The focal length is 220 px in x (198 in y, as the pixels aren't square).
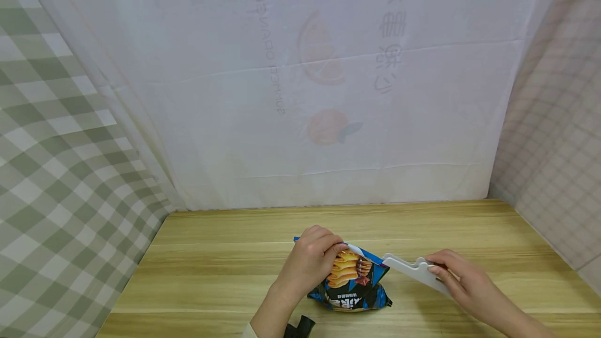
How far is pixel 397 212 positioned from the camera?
618 mm

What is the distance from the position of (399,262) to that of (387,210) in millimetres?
255

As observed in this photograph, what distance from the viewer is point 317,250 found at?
342 millimetres

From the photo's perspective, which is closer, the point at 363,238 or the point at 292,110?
the point at 292,110

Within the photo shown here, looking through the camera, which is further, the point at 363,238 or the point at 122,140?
the point at 363,238

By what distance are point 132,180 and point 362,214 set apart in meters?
0.624

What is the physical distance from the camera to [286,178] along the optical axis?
0.611m

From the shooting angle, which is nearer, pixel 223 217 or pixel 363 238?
pixel 363 238

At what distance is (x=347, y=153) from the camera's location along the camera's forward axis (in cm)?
55.2

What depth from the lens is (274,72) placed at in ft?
1.364

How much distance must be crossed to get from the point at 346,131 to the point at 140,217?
603 millimetres

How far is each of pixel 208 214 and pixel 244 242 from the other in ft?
0.556

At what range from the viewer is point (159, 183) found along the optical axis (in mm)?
608

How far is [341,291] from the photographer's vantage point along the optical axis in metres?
0.389

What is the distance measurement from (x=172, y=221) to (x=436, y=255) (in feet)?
2.274

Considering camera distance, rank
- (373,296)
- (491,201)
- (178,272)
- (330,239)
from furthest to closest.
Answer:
(491,201) > (178,272) > (373,296) > (330,239)

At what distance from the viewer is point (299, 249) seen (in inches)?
13.95

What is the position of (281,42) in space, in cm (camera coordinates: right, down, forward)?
(-2.4, -24.5, 38.5)

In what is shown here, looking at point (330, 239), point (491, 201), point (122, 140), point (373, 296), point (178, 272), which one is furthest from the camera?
point (491, 201)

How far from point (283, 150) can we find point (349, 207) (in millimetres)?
283

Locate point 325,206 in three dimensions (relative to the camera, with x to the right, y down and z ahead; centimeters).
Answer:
(9.1, 12.9, 66.9)

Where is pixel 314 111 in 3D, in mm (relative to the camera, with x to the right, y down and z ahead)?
(42, -138, 477)

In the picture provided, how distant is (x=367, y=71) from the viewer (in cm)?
42.4
